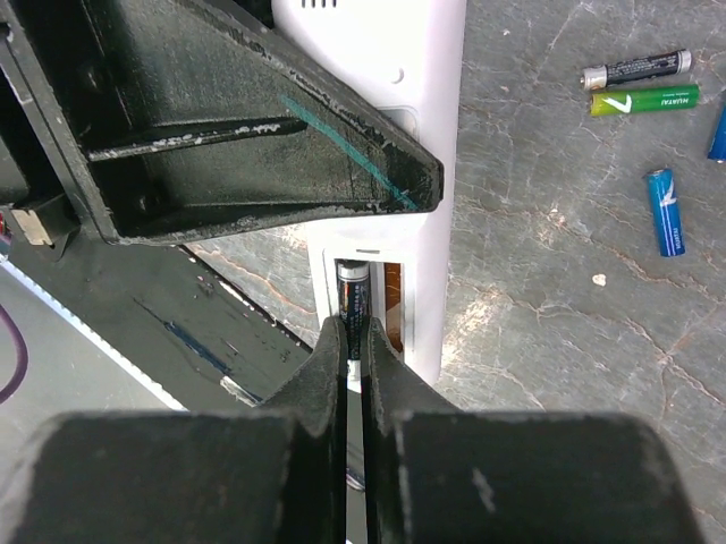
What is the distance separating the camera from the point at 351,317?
142 mm

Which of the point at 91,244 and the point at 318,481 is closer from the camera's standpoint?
the point at 318,481

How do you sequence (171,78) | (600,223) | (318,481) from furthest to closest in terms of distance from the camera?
(600,223)
(171,78)
(318,481)

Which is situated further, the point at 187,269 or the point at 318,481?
the point at 187,269

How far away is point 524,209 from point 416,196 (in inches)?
6.01

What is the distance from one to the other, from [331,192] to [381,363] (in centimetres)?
4.3

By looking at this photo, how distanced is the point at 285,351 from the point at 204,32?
24.5cm

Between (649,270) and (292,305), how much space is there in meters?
0.21

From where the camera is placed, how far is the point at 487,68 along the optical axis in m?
0.22

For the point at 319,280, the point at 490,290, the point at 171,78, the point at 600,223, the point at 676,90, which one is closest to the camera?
the point at 171,78

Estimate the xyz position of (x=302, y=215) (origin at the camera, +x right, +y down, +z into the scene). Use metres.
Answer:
(-0.015, -0.014, 0.111)

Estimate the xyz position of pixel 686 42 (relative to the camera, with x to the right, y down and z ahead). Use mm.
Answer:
(147, -104, 198)

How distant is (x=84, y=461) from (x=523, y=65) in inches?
9.55

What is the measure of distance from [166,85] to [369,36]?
0.154 feet

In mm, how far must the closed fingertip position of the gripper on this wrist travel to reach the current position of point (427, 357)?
28

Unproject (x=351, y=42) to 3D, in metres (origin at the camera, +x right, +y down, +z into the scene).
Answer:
(-0.002, -0.050, 0.096)

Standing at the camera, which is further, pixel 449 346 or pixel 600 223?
pixel 449 346

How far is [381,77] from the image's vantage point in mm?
99

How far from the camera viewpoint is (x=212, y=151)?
4.23 inches

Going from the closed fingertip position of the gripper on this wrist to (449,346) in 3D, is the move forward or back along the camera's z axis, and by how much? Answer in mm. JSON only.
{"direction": "forward", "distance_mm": 124}

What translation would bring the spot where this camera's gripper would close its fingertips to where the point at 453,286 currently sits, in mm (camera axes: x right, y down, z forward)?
(57, -10, 113)

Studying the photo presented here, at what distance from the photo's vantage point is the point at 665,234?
8.39 inches

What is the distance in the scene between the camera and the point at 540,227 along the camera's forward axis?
238 millimetres

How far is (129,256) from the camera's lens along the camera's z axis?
327 mm

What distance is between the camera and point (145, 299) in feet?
1.10

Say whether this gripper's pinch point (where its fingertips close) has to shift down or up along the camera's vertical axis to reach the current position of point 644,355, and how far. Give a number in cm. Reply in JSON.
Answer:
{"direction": "down", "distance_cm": 2.7}

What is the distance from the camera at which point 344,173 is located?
0.11 meters
